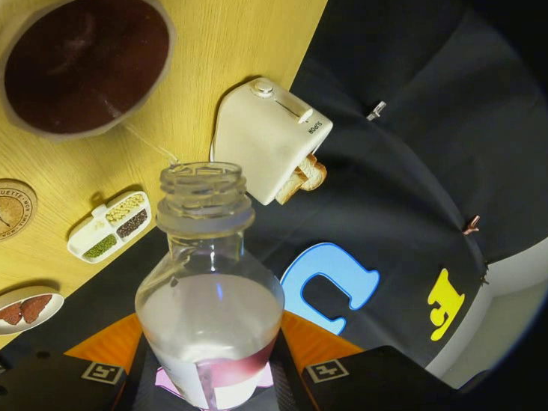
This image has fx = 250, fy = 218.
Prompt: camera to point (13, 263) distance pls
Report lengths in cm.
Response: 17.1 cm

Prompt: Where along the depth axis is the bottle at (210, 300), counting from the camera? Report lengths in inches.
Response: 3.1 in

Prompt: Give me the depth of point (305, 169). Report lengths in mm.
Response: 416 mm

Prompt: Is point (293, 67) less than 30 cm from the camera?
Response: no

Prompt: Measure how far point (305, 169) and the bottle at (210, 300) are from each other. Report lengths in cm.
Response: 36.3 cm

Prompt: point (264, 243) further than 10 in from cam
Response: yes

